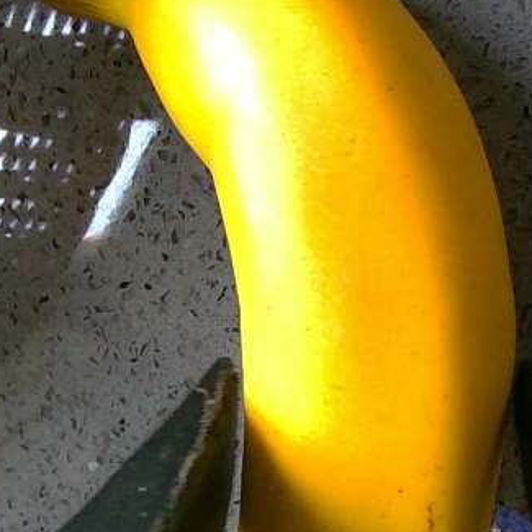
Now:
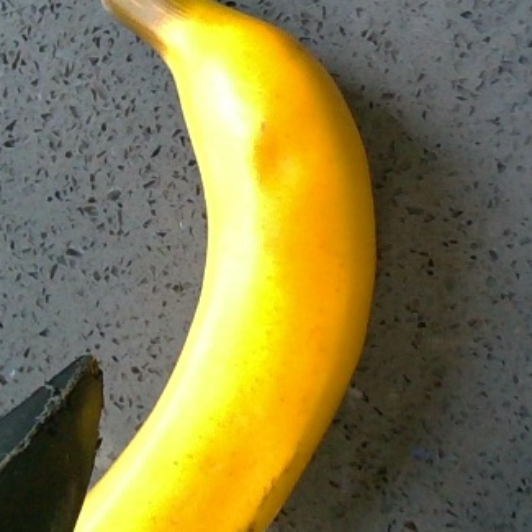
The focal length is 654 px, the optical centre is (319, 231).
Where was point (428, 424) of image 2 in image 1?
out of view
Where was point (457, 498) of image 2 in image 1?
out of view
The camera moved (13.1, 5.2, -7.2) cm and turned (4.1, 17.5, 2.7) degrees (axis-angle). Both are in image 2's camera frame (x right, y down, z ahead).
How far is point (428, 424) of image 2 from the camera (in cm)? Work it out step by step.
Same point in image 1: out of view, so can't triangulate
Estimated depth ~ 17.2 cm
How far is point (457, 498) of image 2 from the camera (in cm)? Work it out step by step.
Same point in image 1: out of view, so can't triangulate
Estimated depth ~ 17.2 cm
